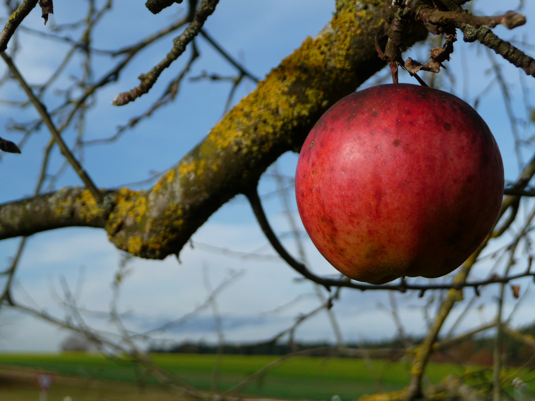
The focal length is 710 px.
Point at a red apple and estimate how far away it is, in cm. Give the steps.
Position in the image: (398, 183)
Opposite edges: (300, 214), (499, 151)
Span in pixels = sqrt((499 - 300)^2 + (214 - 151)^2) = 209 px
True span: about 7.7 cm
Depth = focal length * true span / span in pixels = 710 * 7.7 / 209 = 26.2 cm
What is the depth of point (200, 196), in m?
0.349
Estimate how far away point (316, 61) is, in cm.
33.7
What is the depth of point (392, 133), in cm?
25.9
